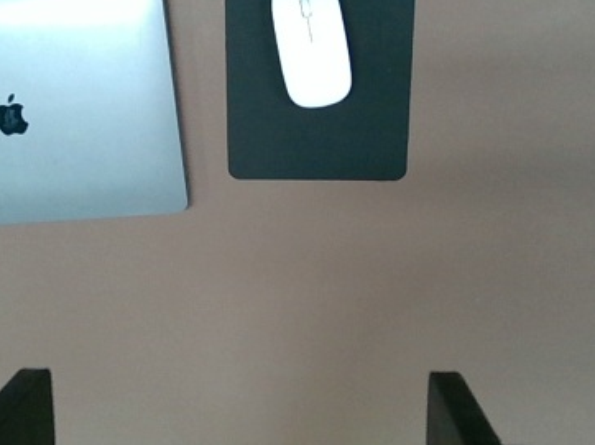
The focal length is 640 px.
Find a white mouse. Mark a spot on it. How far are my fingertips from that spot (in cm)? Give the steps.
Where the fingertips would meet: at (239, 403), depth ~ 16.4 cm
White mouse: at (304, 4), depth ~ 52.6 cm
Forward = object depth - fingertip depth = 52.6 - 16.4 = 36.2 cm
Right of the fingertips ~ 3.1 cm
Down from the fingertips ~ -19.4 cm
Distance = sqrt(forward**2 + right**2 + down**2) = sqrt(36.2**2 + 3.1**2 + (-19.4)**2) = 41.2 cm
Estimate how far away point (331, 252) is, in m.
0.609
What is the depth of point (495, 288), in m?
0.615
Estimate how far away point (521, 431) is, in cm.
65.5
